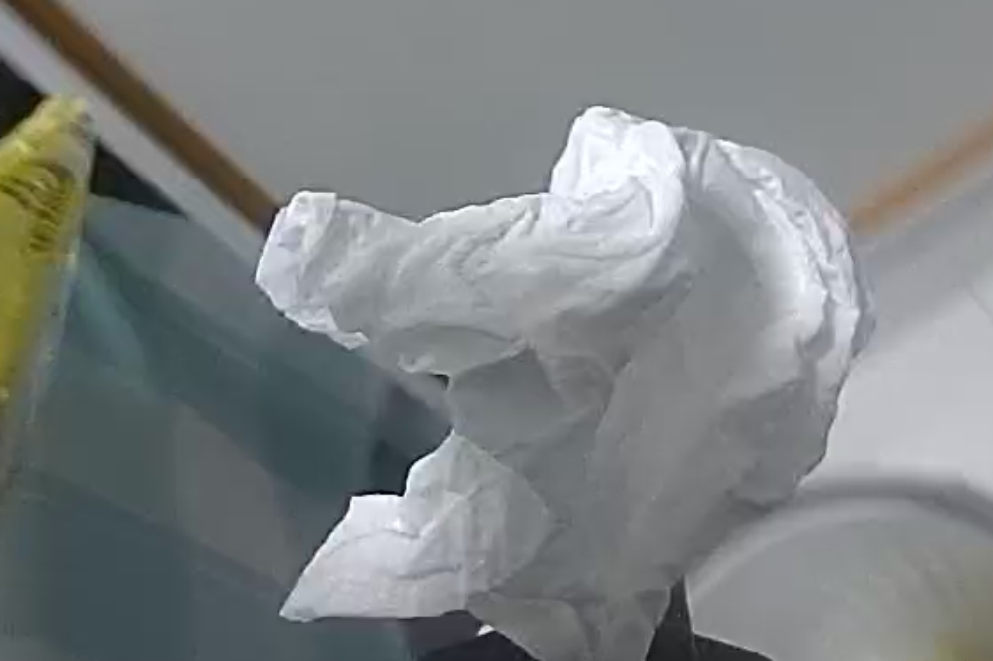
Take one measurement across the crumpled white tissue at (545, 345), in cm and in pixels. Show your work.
Physical size: about 5.1 cm
Endpoints: (464, 610), (619, 110)
Size in the image = sqrt((619 - 464)^2 + (610 - 110)^2) = 523 px
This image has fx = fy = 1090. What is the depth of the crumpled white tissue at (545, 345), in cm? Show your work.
Distance from the camera = focal length * physical size / size in the image = 1090 * 5.1 / 523 = 10.6 cm
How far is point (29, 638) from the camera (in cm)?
30.0
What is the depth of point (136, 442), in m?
0.409
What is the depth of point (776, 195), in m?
0.106
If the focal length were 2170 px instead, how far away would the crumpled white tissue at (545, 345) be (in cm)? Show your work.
Distance from the camera = focal length * physical size / size in the image = 2170 * 5.1 / 523 = 21.2 cm
